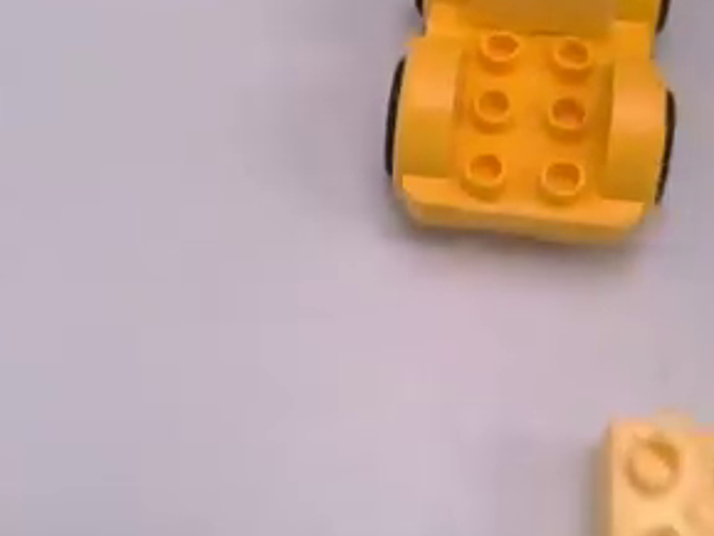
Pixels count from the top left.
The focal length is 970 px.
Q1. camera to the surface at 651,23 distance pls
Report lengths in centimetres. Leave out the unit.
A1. 21.5

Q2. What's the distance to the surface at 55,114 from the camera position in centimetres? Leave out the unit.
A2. 23.8

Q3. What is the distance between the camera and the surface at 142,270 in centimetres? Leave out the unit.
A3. 22.0

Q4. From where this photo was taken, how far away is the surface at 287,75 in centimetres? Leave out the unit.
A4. 23.8

